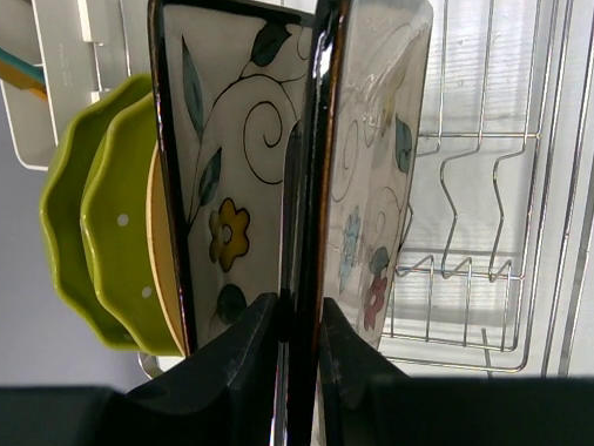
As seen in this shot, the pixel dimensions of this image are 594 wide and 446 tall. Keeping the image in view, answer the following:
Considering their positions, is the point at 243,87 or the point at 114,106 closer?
the point at 243,87

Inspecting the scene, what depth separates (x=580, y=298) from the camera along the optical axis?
1.165 ft

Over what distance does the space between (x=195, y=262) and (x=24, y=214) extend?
268 mm

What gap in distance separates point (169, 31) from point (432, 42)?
237mm

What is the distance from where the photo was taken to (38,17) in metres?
0.28

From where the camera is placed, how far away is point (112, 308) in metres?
0.26

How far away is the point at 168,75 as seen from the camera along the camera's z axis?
176mm

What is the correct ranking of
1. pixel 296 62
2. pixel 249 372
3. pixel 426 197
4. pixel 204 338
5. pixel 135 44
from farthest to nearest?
pixel 426 197, pixel 135 44, pixel 296 62, pixel 204 338, pixel 249 372

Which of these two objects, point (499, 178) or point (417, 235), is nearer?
point (499, 178)

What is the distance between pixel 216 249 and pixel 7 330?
267 mm

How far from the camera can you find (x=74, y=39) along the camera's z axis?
29.8cm

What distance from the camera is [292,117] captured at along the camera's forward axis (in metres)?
0.25

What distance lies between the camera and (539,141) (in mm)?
342

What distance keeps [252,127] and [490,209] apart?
0.23 m

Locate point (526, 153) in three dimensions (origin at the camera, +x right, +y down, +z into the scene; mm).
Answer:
(176, -54, 346)

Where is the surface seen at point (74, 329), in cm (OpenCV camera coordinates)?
(-21.2, 10.2, 44.0)

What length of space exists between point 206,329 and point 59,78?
0.19 meters

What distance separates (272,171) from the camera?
0.24m

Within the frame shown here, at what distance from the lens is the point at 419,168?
372 mm

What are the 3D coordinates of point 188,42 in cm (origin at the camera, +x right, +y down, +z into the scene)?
(-4.2, -7.0, 18.3)

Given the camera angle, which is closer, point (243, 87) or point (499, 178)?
point (243, 87)

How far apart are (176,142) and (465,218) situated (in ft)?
0.87

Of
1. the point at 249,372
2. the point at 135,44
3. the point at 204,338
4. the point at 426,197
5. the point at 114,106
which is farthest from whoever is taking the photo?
the point at 426,197
